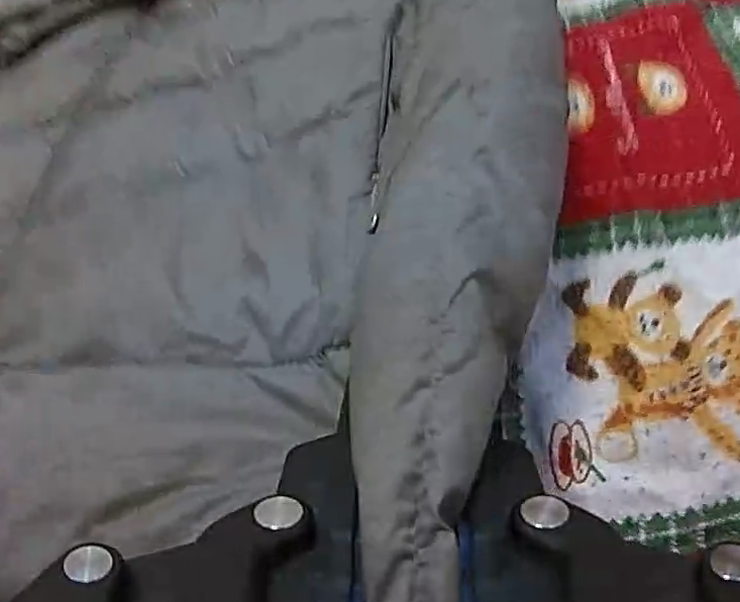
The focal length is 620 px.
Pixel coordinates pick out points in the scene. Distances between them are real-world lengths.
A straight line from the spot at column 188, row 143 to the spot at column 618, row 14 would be 7.3 inches long.
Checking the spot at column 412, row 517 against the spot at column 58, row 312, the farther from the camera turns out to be the spot at column 58, row 312.
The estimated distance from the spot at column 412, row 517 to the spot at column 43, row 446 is 5.9 inches.
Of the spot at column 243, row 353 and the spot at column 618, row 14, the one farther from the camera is the spot at column 618, row 14.
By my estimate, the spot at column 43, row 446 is 7.2 inches from the camera.
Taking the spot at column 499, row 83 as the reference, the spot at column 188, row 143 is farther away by 3.9 inches.
